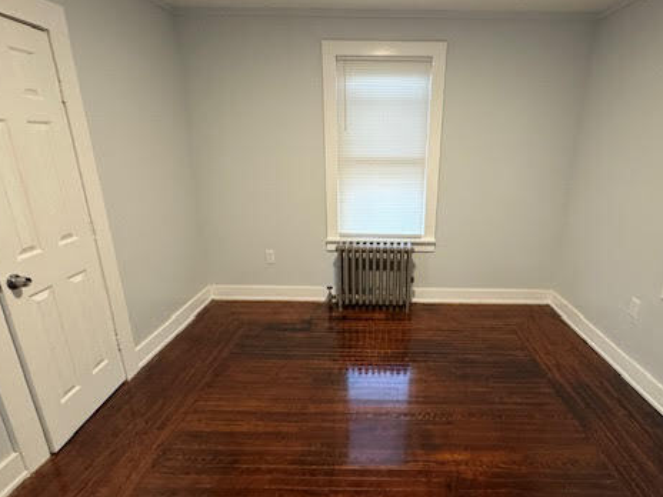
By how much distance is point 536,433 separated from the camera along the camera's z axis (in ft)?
6.33

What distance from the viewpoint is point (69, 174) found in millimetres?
2248

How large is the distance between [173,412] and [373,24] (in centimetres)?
321

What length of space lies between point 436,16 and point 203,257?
3025 millimetres

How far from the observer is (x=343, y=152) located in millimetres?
3441

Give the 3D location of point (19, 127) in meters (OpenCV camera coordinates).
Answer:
(-1.44, -0.56, 1.97)

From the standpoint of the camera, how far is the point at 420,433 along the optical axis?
6.55ft

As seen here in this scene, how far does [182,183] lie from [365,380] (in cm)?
231

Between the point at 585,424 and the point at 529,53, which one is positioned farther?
the point at 529,53

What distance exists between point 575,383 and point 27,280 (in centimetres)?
321

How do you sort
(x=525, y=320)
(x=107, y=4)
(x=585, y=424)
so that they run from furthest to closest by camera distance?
(x=525, y=320)
(x=107, y=4)
(x=585, y=424)

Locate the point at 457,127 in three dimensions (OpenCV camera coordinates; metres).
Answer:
(1.16, -1.08, 3.21)

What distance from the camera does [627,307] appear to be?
235 centimetres

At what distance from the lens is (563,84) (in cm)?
300

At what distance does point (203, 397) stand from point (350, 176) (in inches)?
86.0

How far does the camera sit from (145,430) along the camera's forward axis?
2.21m

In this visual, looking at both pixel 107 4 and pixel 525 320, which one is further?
pixel 525 320

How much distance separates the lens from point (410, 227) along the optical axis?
3.53 metres

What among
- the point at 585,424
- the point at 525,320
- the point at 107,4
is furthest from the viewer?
the point at 525,320

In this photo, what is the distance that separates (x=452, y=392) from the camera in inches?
91.2

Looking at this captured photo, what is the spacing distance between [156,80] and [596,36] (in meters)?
3.56

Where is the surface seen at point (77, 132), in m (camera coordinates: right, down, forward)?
(-1.39, -0.65, 2.30)

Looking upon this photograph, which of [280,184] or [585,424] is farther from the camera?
[280,184]
